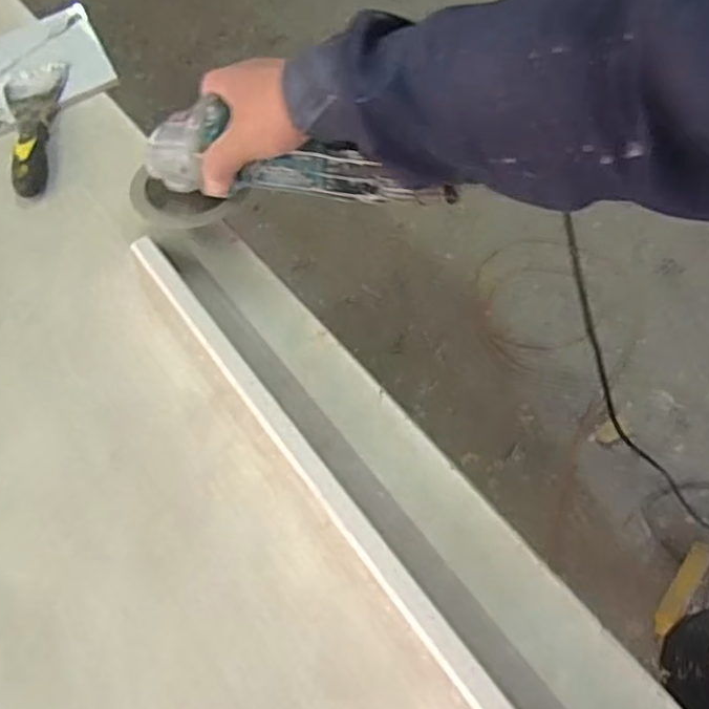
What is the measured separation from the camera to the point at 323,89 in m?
0.434

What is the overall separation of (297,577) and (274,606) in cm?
2.4

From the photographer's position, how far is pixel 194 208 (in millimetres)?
578

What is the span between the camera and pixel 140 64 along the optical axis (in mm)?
2267

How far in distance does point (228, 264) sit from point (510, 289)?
1.166 metres

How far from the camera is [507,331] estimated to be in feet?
5.163

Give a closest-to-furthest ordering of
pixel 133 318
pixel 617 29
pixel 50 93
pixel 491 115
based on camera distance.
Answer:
pixel 617 29
pixel 491 115
pixel 133 318
pixel 50 93

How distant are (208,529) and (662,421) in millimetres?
1235

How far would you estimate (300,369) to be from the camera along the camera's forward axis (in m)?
0.526

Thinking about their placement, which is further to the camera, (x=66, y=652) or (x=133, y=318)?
(x=133, y=318)

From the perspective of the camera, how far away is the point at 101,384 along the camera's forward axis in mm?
554

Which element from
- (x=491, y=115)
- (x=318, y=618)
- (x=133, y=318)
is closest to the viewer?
(x=491, y=115)

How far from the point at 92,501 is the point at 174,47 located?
214.4 cm

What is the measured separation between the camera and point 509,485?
4.445 feet

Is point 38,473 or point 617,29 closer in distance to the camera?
point 617,29

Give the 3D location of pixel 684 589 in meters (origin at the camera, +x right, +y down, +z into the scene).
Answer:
(0.611, 0.435, 1.199)

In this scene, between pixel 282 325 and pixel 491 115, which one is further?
pixel 282 325

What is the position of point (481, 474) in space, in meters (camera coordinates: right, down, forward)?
(0.271, 0.254, 1.387)

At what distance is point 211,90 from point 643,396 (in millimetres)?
1235

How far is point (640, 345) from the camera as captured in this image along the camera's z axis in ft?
4.964

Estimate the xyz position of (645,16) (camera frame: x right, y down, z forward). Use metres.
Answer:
(0.133, -0.154, 0.295)

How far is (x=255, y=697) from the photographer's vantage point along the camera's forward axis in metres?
0.415

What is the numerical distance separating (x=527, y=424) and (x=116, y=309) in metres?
1.038
